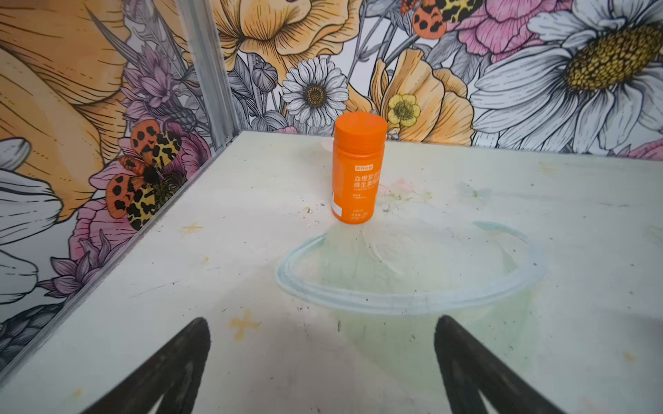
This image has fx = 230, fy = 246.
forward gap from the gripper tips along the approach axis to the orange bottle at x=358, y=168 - 15.5 centimetres
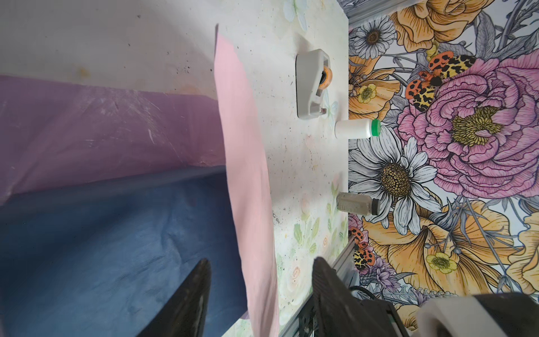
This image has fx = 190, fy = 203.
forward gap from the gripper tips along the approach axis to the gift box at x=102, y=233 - 1.2 centimetres
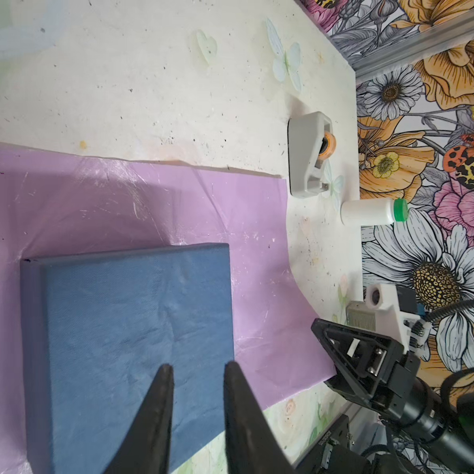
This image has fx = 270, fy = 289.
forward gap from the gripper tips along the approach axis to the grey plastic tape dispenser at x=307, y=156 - 34.3 centimetres
